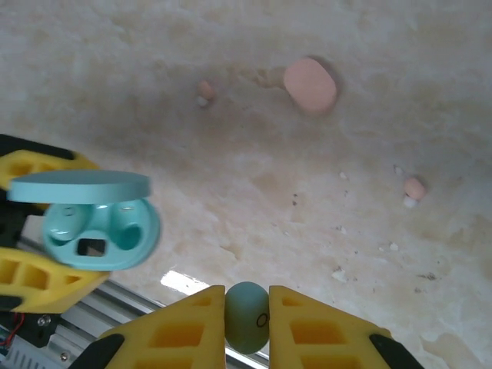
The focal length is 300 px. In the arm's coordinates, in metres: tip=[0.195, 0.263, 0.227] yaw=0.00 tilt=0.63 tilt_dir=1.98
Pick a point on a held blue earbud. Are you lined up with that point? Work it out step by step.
Held blue earbud: pixel (246, 327)
Going straight down, the gripper lands at: (248, 302)
Error right in the image: about 0.002 m
Error up in the image: about -0.004 m
Image right, in the arm's axes = (cos(yaw), sin(yaw)) = (cos(0.00), sin(0.00)) = (1.000, 0.000)
Image up, in the arm's axes = (-sin(yaw), cos(yaw)) = (0.000, 1.000)
Move = error right * image right + error up * image up = 0.002 * (1.000, 0.000) + (-0.004) * (0.000, 1.000) = (0.002, -0.004) m
New position = tip + move = (0.195, 0.263) + (0.002, -0.004) = (0.197, 0.259) m
Distance to move = sqrt(0.002^2 + (-0.004)^2) = 0.004 m
Lined up (within 0.02 m)? 0.004 < 0.02, so yes
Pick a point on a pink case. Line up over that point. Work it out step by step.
Pink case: pixel (310, 84)
Going straight down, the gripper lands at: (248, 302)
Error right in the image: about 0.011 m
Error up in the image: about 0.160 m
Image right, in the arm's axes = (cos(yaw), sin(yaw)) = (cos(0.00), sin(0.00)) = (1.000, 0.000)
Image up, in the arm's axes = (-sin(yaw), cos(yaw)) = (0.000, 1.000)
Move = error right * image right + error up * image up = 0.011 * (1.000, 0.000) + 0.160 * (0.000, 1.000) = (0.011, 0.160) m
New position = tip + move = (0.195, 0.263) + (0.011, 0.160) = (0.206, 0.423) m
Distance to move = sqrt(0.011^2 + 0.160^2) = 0.160 m
Already lined up (within 0.02 m)? 0.160 >= 0.02, so no
